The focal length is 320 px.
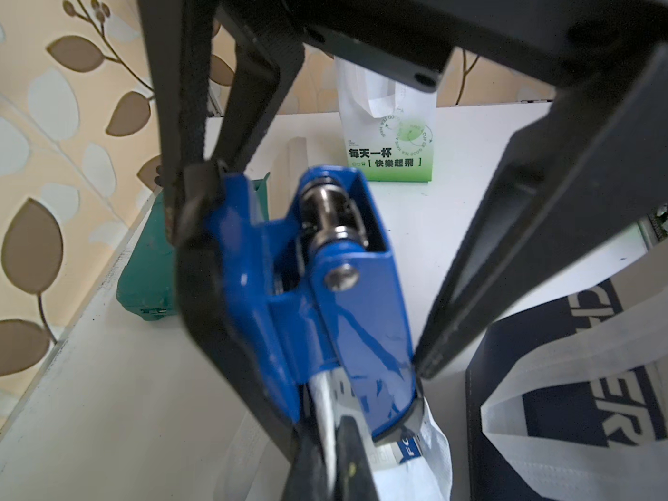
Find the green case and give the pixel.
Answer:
(148, 275)

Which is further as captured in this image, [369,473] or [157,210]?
[157,210]

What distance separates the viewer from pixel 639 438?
13.9 centimetres

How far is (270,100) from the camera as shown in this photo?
0.362 feet

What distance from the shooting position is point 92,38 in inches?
18.84

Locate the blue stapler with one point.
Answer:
(335, 284)

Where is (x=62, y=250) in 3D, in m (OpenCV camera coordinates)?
(-0.383, 0.000, 0.445)

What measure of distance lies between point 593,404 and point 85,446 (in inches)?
17.99

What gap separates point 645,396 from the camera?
0.14m

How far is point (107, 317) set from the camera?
42.9 centimetres

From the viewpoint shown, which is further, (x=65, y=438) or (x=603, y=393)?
(x=65, y=438)

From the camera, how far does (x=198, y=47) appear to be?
0.08 metres

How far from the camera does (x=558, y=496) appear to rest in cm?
16.0

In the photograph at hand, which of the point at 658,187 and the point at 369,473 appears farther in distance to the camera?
the point at 369,473

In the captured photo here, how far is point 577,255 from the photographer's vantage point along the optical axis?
6.2 cm

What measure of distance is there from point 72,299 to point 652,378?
0.61 m

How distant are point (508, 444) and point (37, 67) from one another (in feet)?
2.07

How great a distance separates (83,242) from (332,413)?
539 millimetres

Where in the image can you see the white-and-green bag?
(389, 131)

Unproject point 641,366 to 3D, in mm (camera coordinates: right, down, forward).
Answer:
(144, 51, 149)
